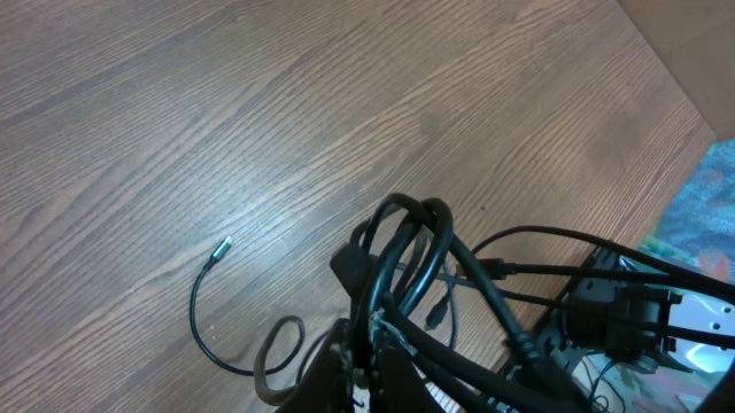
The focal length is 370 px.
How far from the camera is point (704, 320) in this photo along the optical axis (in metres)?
0.346

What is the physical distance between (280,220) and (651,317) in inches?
16.15

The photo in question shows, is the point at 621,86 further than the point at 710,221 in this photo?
No

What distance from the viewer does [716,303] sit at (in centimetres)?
34.8

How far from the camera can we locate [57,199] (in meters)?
0.375

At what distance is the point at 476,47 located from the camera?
587 mm

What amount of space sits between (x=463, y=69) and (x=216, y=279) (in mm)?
456

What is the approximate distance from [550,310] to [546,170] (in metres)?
0.213

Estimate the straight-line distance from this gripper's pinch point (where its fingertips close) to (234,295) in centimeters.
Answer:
35.2

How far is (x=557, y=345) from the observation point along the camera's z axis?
48.4 centimetres

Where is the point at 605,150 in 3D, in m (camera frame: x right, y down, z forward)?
(0.405, -0.096, 0.633)

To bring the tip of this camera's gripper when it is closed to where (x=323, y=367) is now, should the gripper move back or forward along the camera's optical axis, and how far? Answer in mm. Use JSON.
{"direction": "back", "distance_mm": 28}

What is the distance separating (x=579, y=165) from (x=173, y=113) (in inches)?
23.54

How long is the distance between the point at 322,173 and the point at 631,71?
63.4 centimetres

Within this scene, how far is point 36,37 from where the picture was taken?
398 mm

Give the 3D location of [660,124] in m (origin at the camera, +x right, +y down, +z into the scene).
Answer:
(0.548, -0.155, 0.692)

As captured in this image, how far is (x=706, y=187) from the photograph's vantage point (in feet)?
2.724

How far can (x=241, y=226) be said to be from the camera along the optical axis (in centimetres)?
42.5

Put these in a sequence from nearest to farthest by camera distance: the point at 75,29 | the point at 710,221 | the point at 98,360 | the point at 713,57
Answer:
the point at 98,360 → the point at 75,29 → the point at 713,57 → the point at 710,221

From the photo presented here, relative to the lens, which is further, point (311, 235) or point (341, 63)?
point (341, 63)

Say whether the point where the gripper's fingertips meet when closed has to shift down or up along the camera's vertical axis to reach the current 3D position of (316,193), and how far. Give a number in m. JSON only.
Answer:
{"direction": "up", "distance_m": 0.051}

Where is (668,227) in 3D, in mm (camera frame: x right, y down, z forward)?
(778, 54, 957)

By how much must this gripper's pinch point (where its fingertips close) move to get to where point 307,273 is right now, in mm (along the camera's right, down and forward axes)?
(-71, 44, 343)

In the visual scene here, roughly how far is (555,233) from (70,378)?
0.617 metres

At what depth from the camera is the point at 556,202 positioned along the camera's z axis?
577mm

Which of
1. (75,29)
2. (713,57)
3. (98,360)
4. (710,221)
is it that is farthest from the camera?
(710,221)

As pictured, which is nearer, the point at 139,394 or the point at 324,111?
the point at 139,394
